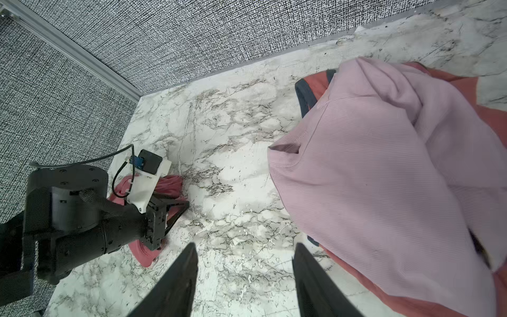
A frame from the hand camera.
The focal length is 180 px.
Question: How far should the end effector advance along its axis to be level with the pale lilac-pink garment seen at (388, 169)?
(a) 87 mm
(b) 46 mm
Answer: (a) 87 mm

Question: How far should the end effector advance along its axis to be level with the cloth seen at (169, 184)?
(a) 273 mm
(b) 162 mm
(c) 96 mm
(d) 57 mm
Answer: (a) 273 mm

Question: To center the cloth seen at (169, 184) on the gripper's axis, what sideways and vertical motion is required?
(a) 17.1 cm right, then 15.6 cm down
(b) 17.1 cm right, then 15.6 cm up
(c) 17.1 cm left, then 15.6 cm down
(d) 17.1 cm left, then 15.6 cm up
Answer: (c) 17.1 cm left, then 15.6 cm down

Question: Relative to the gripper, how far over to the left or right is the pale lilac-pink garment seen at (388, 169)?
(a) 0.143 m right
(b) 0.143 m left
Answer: (a) 0.143 m right

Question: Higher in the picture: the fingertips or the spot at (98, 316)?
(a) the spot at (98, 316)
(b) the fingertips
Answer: (b) the fingertips

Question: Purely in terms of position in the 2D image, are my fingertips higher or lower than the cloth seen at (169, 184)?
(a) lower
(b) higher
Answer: (a) lower

